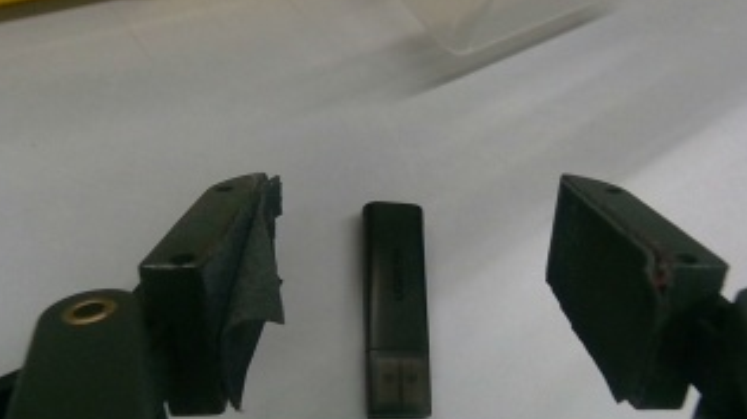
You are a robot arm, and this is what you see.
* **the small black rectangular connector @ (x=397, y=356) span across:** 16 mm.
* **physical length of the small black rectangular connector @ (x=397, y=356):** 61 mm.
